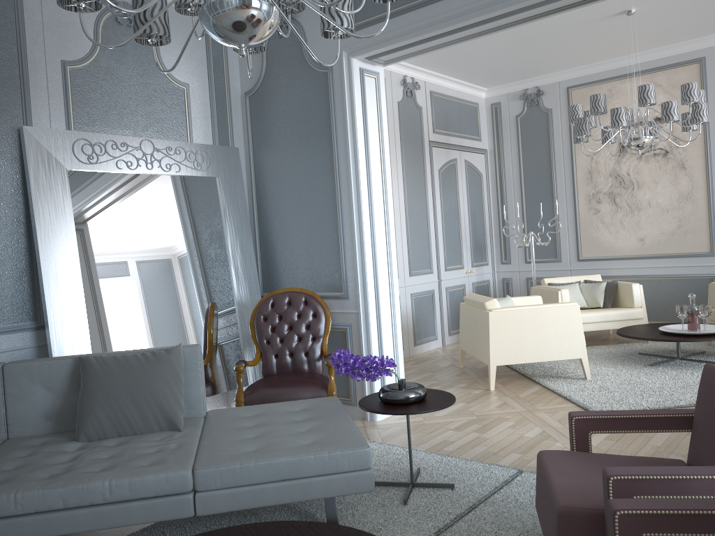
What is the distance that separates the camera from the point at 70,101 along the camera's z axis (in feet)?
11.1

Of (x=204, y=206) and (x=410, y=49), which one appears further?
(x=204, y=206)

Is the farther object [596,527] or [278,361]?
[278,361]

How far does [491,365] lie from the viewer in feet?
14.1

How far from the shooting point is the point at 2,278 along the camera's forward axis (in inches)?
122

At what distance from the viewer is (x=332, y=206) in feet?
12.6

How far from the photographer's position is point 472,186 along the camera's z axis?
6836mm

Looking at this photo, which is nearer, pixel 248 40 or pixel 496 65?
pixel 248 40

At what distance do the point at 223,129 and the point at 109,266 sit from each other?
1.29 m

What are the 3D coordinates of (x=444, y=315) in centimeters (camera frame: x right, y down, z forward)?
(88, 59, 628)

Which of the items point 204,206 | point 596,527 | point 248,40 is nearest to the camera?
point 596,527

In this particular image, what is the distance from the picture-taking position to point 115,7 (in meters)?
1.48

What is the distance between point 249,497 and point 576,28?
15.2 ft

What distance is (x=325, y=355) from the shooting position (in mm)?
3683

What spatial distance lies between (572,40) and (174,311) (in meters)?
4.13

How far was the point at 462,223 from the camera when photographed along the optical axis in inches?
261

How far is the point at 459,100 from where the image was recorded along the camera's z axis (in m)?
6.68

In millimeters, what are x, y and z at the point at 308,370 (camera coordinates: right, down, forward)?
(-291, 679, 3718)

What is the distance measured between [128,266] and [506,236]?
4161 millimetres

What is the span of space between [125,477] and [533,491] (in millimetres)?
1577

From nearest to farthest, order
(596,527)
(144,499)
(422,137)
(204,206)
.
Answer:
(596,527) < (144,499) < (204,206) < (422,137)

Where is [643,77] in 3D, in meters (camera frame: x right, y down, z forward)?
(2.79, -1.75, 6.04)

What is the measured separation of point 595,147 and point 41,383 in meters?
5.59
